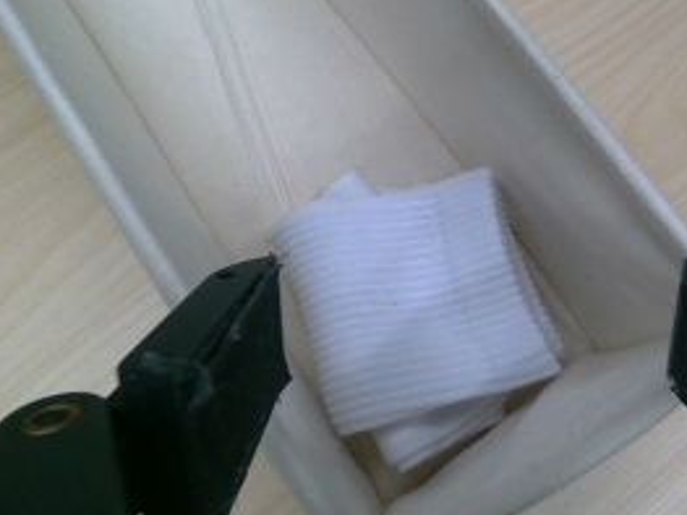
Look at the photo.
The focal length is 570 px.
Question: How far is the point at <338, 511> from me, looking through this camera, in cm? Spell it out.
Answer: Eleven centimetres.

Question: Which sits further from the lens, the folded white cloth at <419, 309> or the point at <646, 142>?
Answer: The point at <646, 142>.

Question: What's the z-distance of the point at <309, 278> from the camera, in cm? Spell it out.
Answer: Nineteen centimetres.

Question: what depth is the point at <108, 1> at
Give it in cm. Spell it out.
Answer: Twenty-seven centimetres.

Question: Please tell me the depth of the point at <272, 377> as seen from the camera. Give it in cm. Spell it out.
Answer: Nine centimetres.

Question: What's the straight distance from the folded white cloth at <419, 309> over to the point at <641, 249>, in cm? Spell it out.
Answer: Seven centimetres.

